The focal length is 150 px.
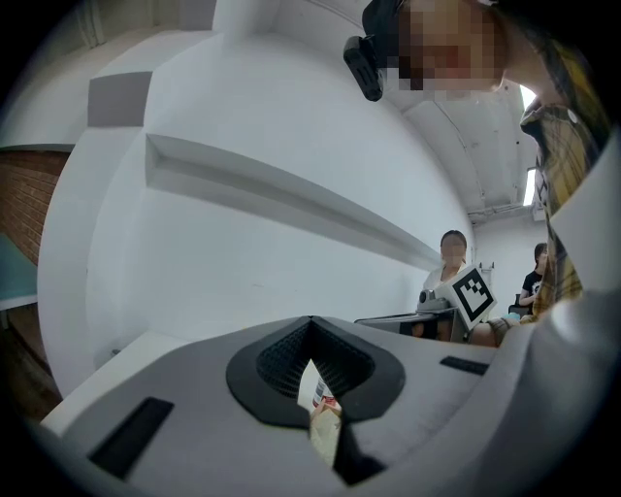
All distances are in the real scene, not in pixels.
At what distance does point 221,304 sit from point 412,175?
1.36m

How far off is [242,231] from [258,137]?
0.36m

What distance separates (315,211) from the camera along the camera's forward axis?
2.264 feet

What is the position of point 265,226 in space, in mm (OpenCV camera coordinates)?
(-186, -83, 588)

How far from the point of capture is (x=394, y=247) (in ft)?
3.09

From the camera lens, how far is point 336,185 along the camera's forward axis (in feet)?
1.83

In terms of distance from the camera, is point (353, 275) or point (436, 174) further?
point (436, 174)

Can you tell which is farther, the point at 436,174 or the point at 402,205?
the point at 436,174

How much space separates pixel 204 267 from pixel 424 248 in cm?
138.1

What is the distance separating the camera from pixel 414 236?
803mm

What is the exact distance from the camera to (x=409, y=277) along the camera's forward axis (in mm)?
1029

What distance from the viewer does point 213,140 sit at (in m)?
0.37

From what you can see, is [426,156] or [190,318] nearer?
[190,318]

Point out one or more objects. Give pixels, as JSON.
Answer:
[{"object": "tissue pack", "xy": [318, 393]}]

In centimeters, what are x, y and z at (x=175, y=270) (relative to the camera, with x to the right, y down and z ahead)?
(-50.8, 8.9, 43.2)

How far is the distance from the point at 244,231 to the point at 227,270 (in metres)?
0.17

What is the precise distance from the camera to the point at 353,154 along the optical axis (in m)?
0.61

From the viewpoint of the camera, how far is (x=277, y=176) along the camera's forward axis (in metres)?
0.51
